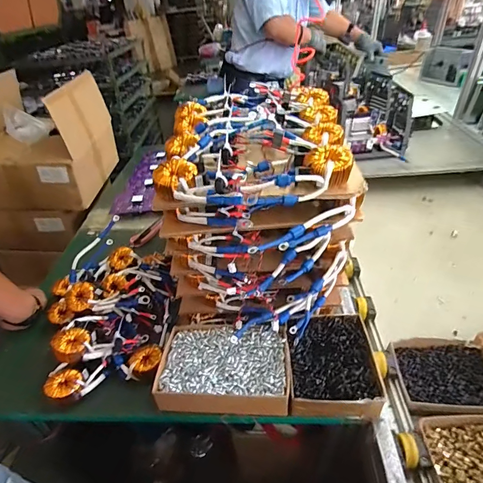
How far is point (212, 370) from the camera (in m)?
0.562
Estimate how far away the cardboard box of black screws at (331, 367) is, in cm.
56.6
